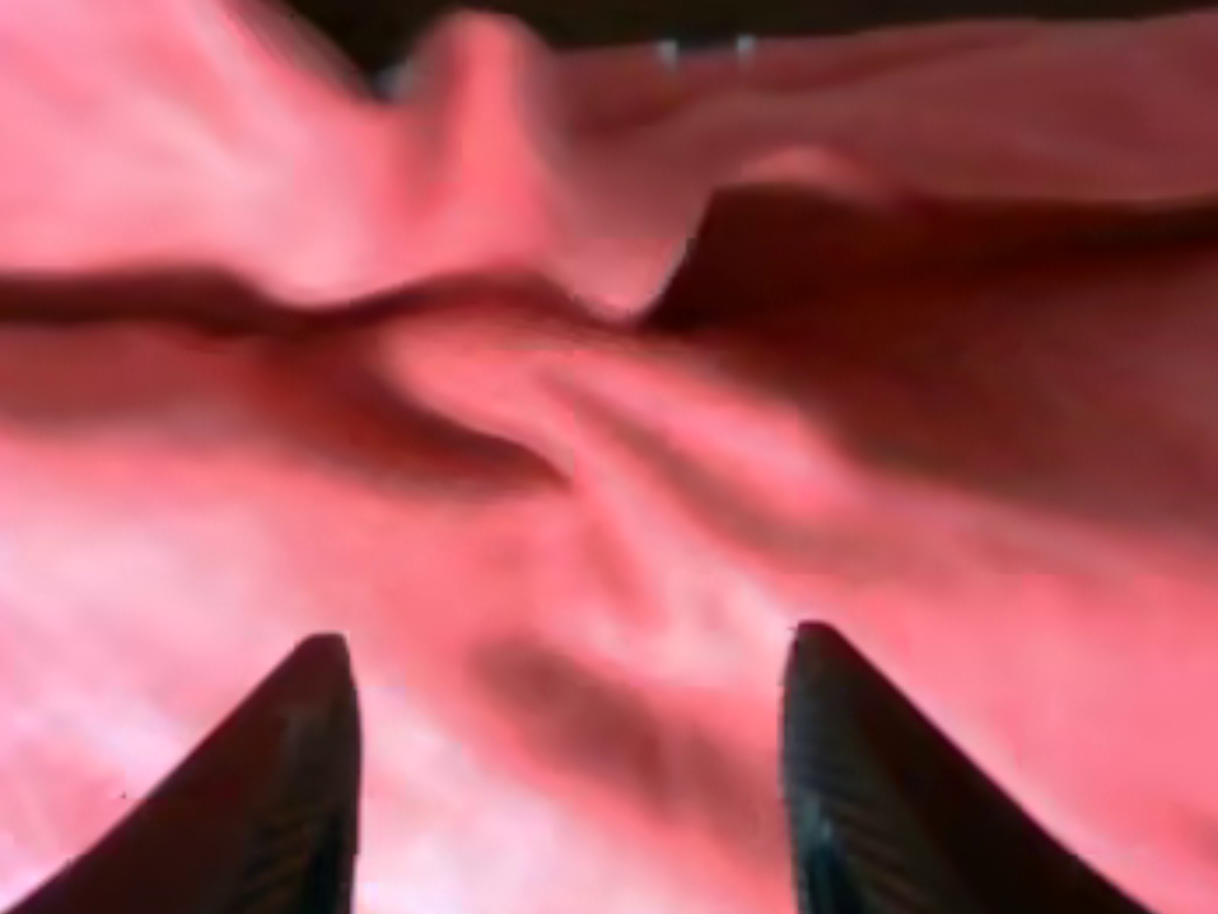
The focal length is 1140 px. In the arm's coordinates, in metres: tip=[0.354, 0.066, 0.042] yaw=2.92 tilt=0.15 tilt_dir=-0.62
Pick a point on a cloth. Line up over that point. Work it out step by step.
Cloth: at (110, 358)
Going straight down, the gripper lands at: (615, 463)
Gap right in the image ~ -0.064 m
Gap up in the image ~ 0.009 m
Image right, in the arm's axes = (cos(yaw), sin(yaw)) = (cos(2.92), sin(2.92)) = (-0.976, 0.220)
Image up, in the arm's axes = (-sin(yaw), cos(yaw)) = (-0.220, -0.976)
Move = gap right * image right + gap up * image up = -0.064 * (-0.976, 0.220) + 0.009 * (-0.220, -0.976) = (0.060, -0.023) m
Goal = tip + move = (0.354, 0.066) + (0.060, -0.023) = (0.414, 0.043) m
Length of the move = sqrt(0.060**2 + (-0.023)**2) = 0.064 m
Lined up already (within 0.02 m)? 0.064 >= 0.02, so no
